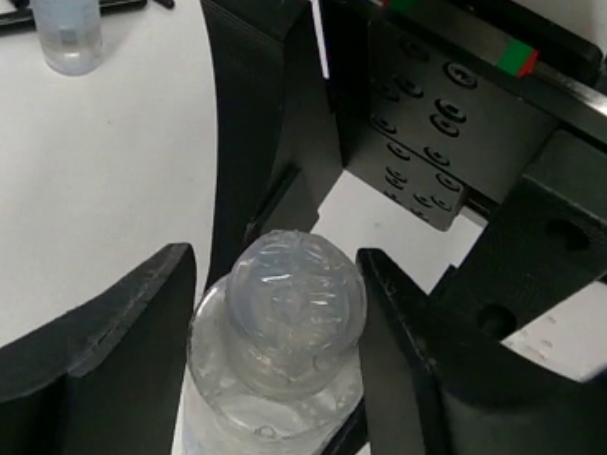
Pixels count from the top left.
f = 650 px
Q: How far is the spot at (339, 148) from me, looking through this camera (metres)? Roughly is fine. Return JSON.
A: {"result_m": 0.18}
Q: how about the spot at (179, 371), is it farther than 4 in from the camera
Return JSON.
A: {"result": true}
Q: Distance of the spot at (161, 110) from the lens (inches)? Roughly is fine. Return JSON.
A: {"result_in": 17}
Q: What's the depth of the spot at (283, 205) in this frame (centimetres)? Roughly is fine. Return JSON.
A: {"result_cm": 16}
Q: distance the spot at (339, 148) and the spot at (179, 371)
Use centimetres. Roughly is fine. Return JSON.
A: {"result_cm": 7}
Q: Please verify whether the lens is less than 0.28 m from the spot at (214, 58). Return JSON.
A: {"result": true}
